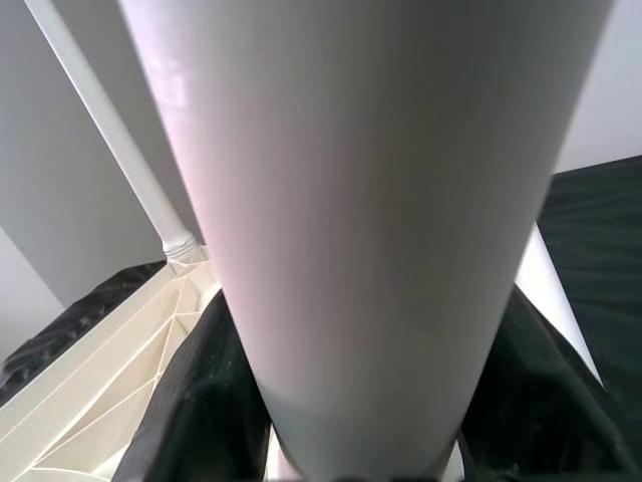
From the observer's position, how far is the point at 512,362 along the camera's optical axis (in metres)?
0.060

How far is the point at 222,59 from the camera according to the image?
44 mm

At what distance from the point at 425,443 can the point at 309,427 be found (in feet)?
0.059

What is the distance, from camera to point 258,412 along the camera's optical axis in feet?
0.214

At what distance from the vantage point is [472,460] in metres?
0.065

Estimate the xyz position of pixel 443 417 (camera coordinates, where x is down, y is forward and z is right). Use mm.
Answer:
(27, 61, 18)

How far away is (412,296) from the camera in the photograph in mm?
57

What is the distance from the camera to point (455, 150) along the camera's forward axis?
4.7 cm

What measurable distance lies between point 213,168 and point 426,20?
1.16 inches

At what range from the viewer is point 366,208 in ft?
0.163

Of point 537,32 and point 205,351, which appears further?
point 205,351

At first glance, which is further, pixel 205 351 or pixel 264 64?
pixel 205 351

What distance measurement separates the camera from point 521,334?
62 mm

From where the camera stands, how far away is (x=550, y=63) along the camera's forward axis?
4.5cm

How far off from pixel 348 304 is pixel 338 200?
16mm

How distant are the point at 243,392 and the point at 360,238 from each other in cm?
3.0

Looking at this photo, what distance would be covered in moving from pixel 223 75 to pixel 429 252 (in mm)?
33

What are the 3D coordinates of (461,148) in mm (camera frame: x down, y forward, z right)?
(-10, 47, 16)

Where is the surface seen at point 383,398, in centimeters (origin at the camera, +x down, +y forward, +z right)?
(2.2, 5.6, 0.9)

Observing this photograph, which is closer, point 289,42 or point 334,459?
point 289,42
